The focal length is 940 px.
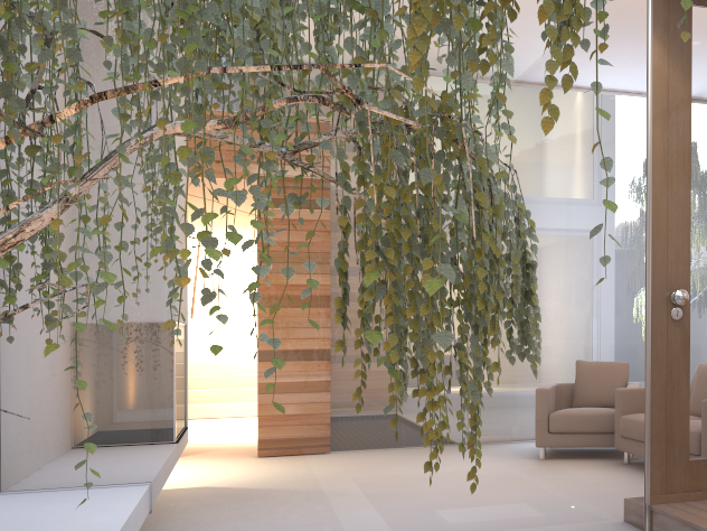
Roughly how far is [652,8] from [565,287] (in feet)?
4.47

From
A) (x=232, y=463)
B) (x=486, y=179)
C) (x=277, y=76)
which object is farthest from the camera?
(x=232, y=463)

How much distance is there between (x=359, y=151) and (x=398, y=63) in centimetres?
203

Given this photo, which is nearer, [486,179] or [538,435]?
[486,179]

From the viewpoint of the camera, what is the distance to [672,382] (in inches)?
165

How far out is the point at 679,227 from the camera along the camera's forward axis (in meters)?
4.24

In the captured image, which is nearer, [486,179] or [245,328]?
[486,179]

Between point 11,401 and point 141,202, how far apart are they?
0.86m

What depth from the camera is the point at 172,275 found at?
13.1ft

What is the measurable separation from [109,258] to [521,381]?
238 cm

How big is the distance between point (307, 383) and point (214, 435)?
396mm

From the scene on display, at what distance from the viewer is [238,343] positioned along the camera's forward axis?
4011 millimetres

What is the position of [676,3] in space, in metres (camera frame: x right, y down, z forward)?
(1.45, -1.24, 4.32)

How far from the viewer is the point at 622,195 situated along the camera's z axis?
4.23m

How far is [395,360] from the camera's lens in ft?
5.17

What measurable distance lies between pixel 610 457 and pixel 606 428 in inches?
5.4

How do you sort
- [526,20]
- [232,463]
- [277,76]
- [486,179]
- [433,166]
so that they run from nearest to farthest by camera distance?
[433,166], [486,179], [277,76], [232,463], [526,20]

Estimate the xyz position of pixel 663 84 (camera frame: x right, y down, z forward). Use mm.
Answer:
(1391, -860, 4280)

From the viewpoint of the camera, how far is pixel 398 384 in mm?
1573

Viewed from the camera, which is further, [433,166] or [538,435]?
[538,435]

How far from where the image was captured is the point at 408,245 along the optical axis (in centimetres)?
161

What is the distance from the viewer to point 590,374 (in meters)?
4.15

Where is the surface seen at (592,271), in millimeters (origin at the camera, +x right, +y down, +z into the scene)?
(1048, 16, 4187)
